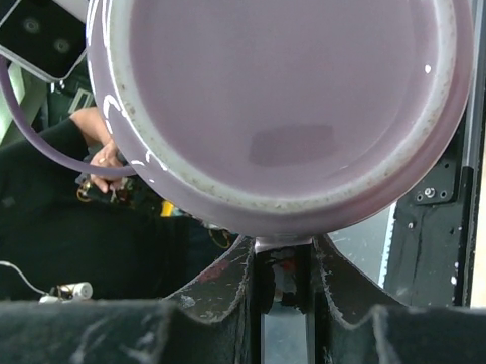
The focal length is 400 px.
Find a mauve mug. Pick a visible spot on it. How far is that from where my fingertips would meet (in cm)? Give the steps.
Where the fingertips would meet: pixel (289, 224), depth ~ 14.9 cm
Mauve mug: pixel (281, 69), depth ~ 8.0 cm
Forward = object depth - fingertip depth = 8.0 - 14.9 = -6.9 cm
Right of the fingertips ~ 0.0 cm
Down from the fingertips ~ -4.1 cm
Straight-line distance = sqrt(forward**2 + right**2 + down**2) = sqrt((-6.9)**2 + 0.0**2 + (-4.1)**2) = 8.0 cm
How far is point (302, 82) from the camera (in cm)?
8.1
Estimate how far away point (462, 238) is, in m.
0.475
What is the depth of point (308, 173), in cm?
8.2
